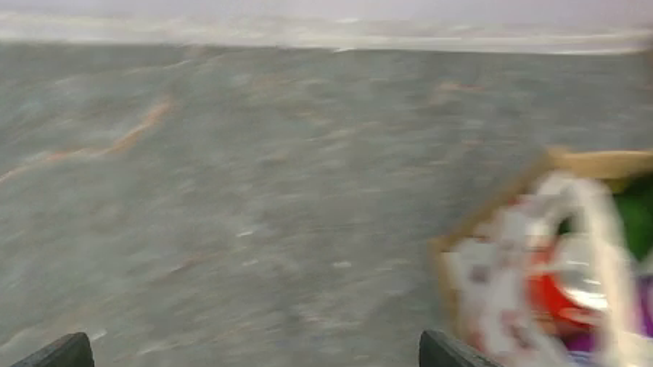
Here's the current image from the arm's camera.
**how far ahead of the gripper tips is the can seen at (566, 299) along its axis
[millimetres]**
around 120 mm

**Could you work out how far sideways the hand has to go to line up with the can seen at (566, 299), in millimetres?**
187 mm right

